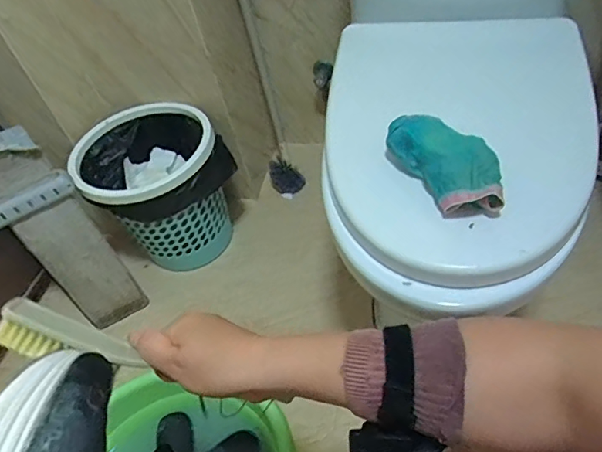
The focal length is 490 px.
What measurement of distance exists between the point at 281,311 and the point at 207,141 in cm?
35.9

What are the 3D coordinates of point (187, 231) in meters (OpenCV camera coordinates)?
(-0.224, 0.013, 1.013)

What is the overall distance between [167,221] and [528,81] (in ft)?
2.224

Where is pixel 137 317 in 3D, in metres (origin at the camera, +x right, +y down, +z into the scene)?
(-0.331, 0.188, 1.037)

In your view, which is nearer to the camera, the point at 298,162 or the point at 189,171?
the point at 189,171

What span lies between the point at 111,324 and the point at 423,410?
0.837 meters

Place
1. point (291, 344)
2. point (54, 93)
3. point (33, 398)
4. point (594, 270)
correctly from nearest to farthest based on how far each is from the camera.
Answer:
point (33, 398) < point (291, 344) < point (594, 270) < point (54, 93)

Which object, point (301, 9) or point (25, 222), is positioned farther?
point (301, 9)

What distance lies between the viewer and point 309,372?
35.2cm

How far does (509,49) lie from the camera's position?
649 millimetres

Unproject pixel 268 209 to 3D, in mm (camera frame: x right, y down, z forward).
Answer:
(-73, -37, 1177)

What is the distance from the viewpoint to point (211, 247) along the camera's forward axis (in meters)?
1.068

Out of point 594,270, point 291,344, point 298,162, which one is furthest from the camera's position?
point 298,162

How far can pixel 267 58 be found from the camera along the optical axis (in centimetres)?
111.0

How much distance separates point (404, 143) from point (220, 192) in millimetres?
569

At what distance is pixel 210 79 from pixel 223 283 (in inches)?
15.87

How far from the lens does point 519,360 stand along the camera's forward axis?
12.33 inches

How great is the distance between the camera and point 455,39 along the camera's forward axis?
27.46 inches

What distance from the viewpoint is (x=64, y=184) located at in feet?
2.904

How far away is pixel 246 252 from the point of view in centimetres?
111.1

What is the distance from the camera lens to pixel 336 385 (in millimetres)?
349

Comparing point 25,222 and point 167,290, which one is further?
point 167,290

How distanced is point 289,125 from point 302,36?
0.201 m
